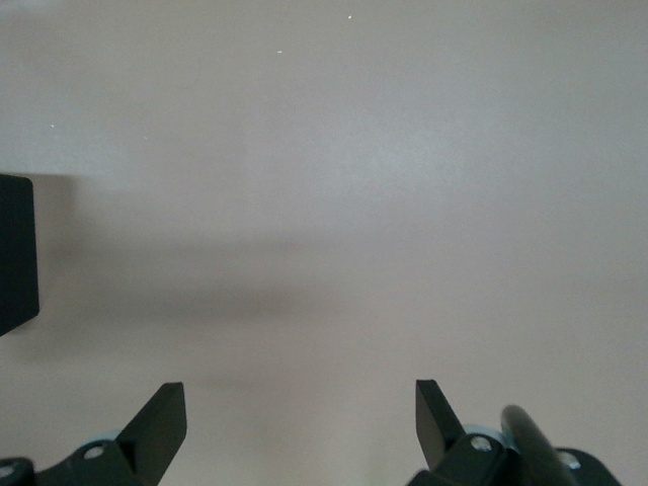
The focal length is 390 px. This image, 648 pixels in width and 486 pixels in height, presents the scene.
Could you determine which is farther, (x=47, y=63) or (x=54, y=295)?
(x=54, y=295)

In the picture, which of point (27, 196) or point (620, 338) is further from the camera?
point (620, 338)

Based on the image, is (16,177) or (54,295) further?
(54,295)

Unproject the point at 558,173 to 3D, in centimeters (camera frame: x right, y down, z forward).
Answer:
(35.9, -11.0, 60.2)

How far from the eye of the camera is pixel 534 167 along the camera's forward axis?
601 mm

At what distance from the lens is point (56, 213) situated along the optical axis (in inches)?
24.12

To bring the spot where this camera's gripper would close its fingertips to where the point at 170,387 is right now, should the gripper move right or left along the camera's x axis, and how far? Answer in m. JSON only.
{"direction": "left", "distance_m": 0.053}

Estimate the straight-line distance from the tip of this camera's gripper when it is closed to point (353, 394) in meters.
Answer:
0.53

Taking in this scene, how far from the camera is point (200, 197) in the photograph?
60.9 cm

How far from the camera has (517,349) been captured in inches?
25.21

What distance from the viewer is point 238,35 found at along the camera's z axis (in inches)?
22.68

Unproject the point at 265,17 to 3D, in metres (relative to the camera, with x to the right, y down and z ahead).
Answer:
(-0.090, -0.334, 0.572)

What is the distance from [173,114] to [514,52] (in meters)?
0.52

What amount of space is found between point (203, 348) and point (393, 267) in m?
0.34

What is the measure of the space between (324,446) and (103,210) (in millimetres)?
531

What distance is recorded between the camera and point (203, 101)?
0.59 metres

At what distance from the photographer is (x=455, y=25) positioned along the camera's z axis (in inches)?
22.56

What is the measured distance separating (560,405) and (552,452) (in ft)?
2.21

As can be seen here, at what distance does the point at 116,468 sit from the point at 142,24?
2.131ft

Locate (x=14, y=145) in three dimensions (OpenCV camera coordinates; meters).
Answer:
(-0.481, -0.153, 0.598)

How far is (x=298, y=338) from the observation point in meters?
0.64

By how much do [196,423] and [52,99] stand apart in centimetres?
56.5

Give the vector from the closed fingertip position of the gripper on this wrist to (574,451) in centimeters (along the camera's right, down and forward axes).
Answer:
(7.4, -0.7, -6.4)

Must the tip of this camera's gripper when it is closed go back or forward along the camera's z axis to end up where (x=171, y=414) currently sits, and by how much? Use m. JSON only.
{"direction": "back", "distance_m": 0.026}

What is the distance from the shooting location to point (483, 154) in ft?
1.96
